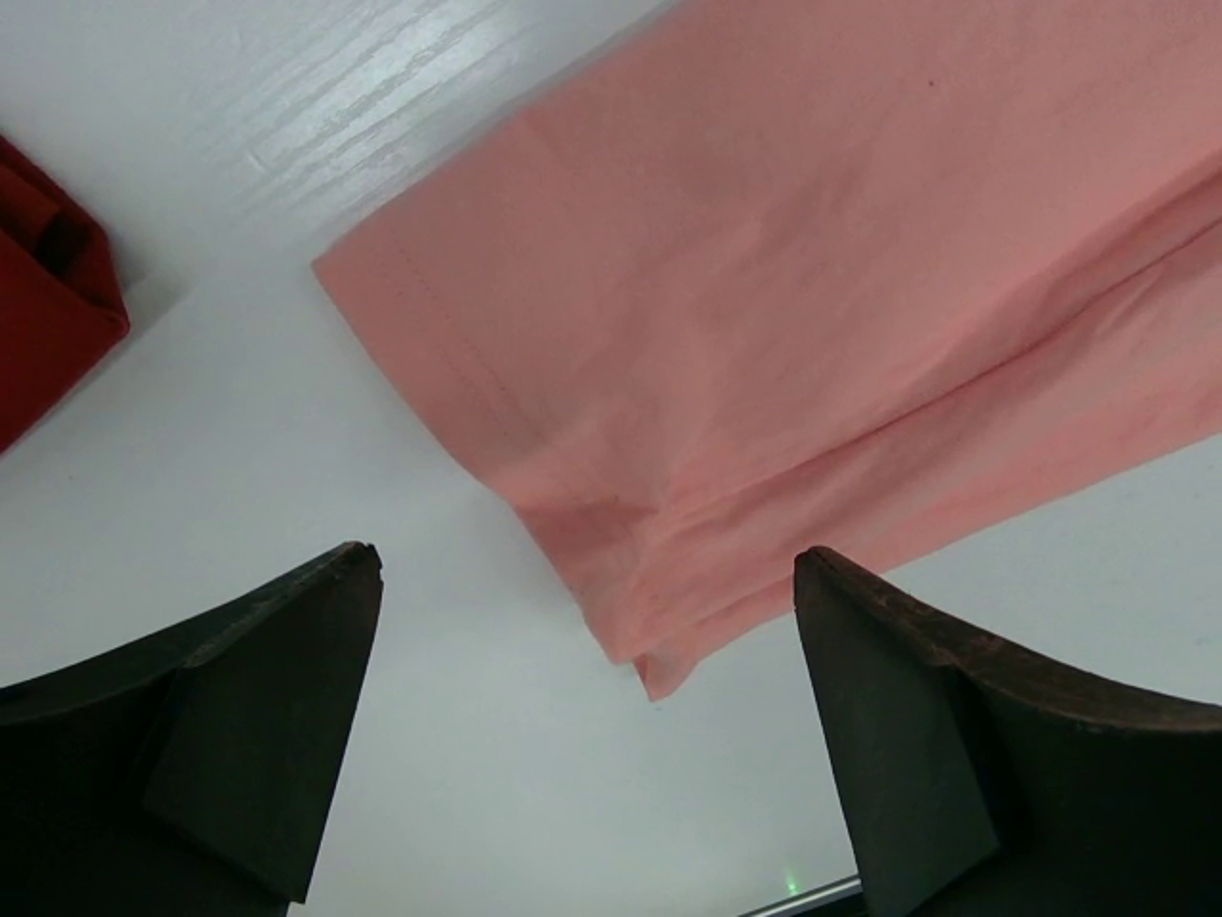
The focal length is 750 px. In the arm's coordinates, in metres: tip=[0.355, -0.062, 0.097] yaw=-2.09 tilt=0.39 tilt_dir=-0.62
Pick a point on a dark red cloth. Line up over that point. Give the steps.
Dark red cloth: at (62, 300)
Going straight down, the gripper lands at: (584, 403)
Gap right in the picture: about -0.123 m
Gap up in the picture: about 0.038 m
Picture right, in the arm's axes = (cos(yaw), sin(yaw)) = (cos(-2.09), sin(-2.09)) = (-0.496, -0.868)
Picture up, in the arm's axes = (-sin(yaw), cos(yaw)) = (0.868, -0.496)
Move = gap right * picture right + gap up * picture up = -0.123 * (-0.496, -0.868) + 0.038 * (0.868, -0.496) = (0.094, 0.088) m
Target = tip + move = (0.355, -0.062) + (0.094, 0.088) = (0.449, 0.026) m
Distance to move = sqrt(0.094^2 + 0.088^2) = 0.129 m
Lined up already (within 0.02 m)? 0.129 >= 0.02, so no
